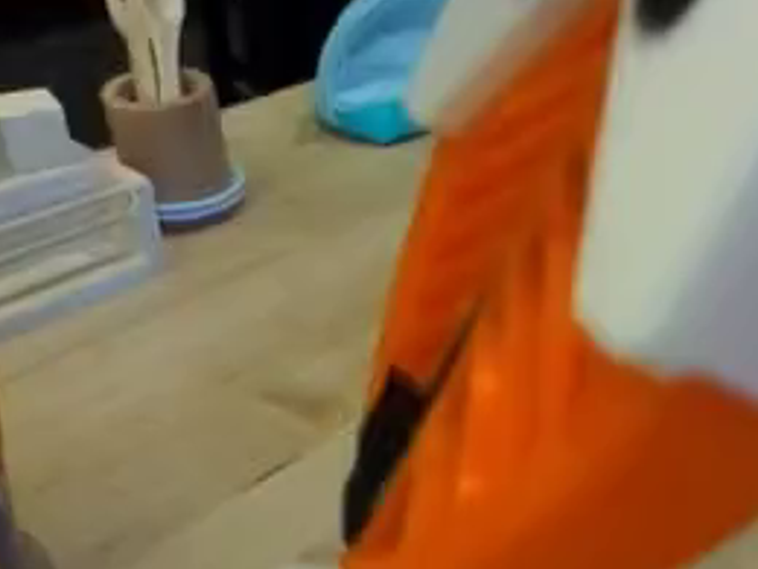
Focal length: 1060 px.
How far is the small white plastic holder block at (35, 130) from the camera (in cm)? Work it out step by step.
True span ≈ 3.9 cm
Endpoints: (18, 90), (51, 168)
Span in the image = √((51 − 18)² + (168 − 90)²) = 85 px
Distance from the camera = focal length × true span / span in the image = 1060 × 3.9 / 85 = 48.6 cm
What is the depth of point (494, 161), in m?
0.15
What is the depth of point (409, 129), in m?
0.70
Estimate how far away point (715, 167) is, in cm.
8.9
